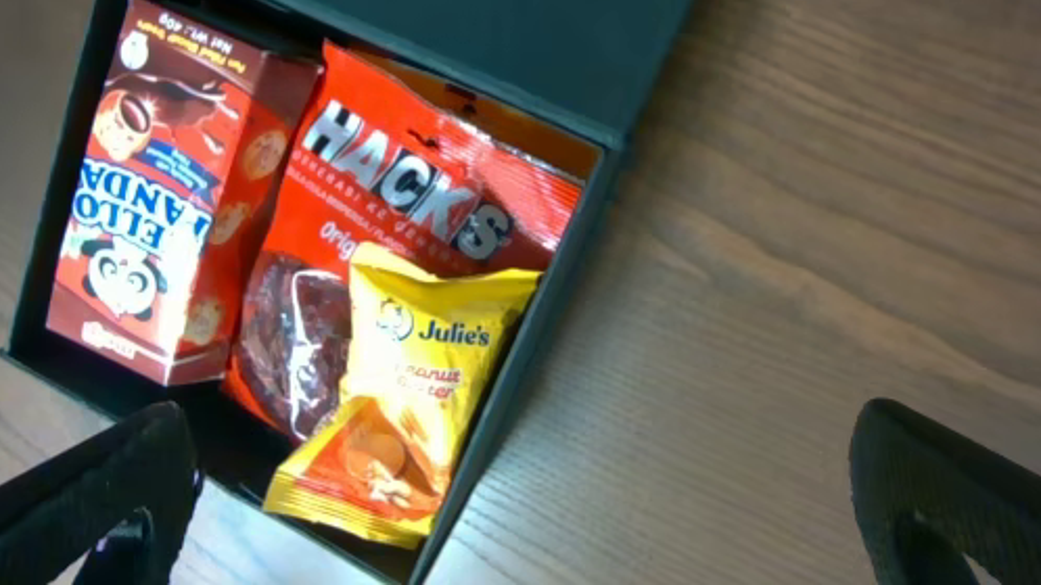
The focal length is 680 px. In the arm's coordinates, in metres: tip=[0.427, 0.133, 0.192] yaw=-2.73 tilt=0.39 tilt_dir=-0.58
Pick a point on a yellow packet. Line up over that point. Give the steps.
Yellow packet: at (362, 479)
Going straight down, the gripper lands at: (618, 238)
Offset right in the picture ≈ -0.082 m
Offset up in the picture ≈ -0.078 m
Picture right, in the arm's axes = (cos(yaw), sin(yaw)) = (cos(-2.73), sin(-2.73)) = (-0.916, -0.400)
Picture up, in the arm's axes = (-sin(yaw), cos(yaw)) = (0.400, -0.916)
Move = offset right × picture right + offset up × picture up = -0.082 × (-0.916, -0.400) + (-0.078) × (0.400, -0.916) = (0.044, 0.104) m
Goal = tip + move = (0.427, 0.133) + (0.044, 0.104) = (0.471, 0.237) m
Distance to move = √(0.044² + 0.104²) = 0.113 m
Already lined up (within 0.02 m)? 0.113 ≥ 0.02, so no
